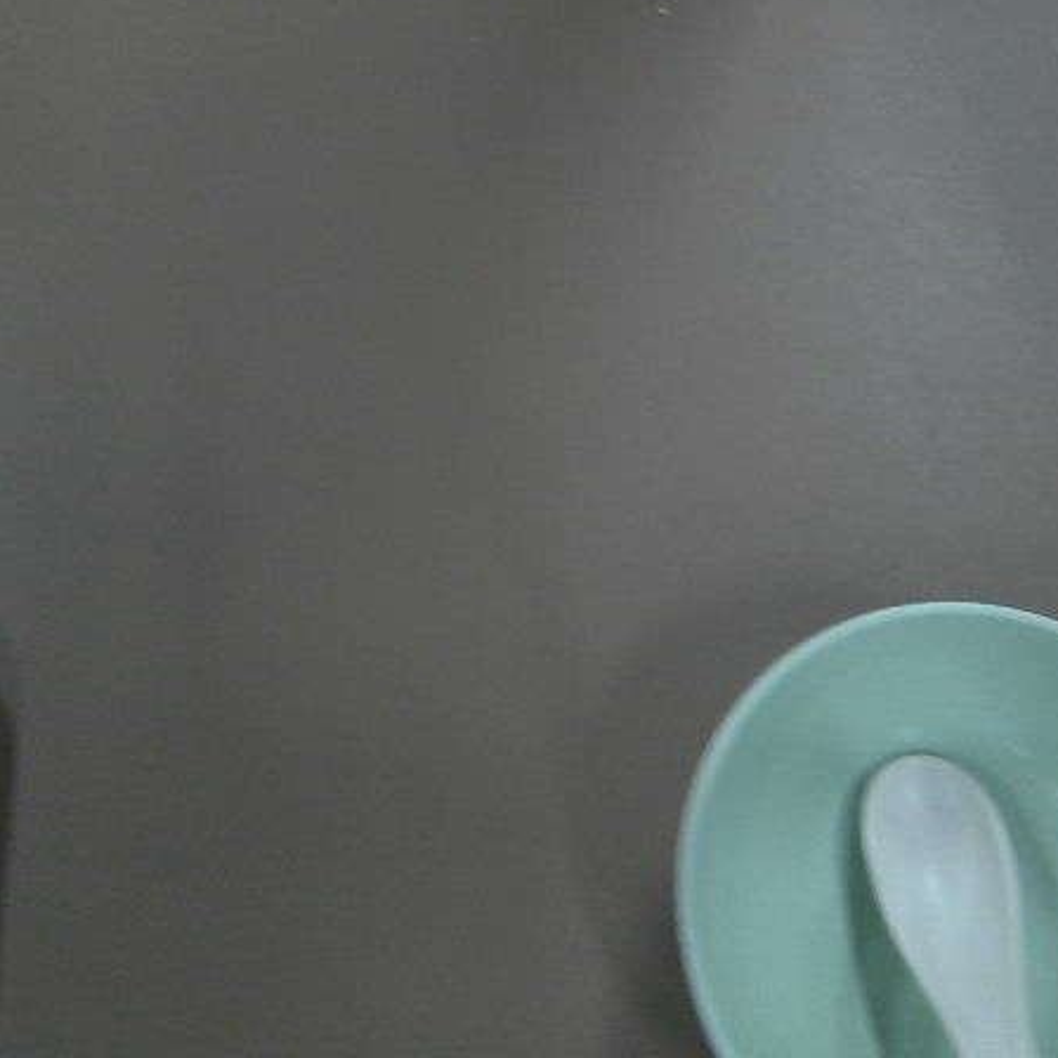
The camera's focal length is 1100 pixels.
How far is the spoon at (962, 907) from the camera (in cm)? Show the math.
Actual size: about 3.4 cm
Endpoints: (884, 919), (1018, 900)
Size in pixels = sqrt((1018 - 884)^2 + (919 - 900)^2) = 135 px
Distance = focal length * actual size / size in pixels = 1100 * 3.4 / 135 = 27.7 cm
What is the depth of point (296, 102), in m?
0.402
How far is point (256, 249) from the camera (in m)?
0.376
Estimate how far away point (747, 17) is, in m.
0.415
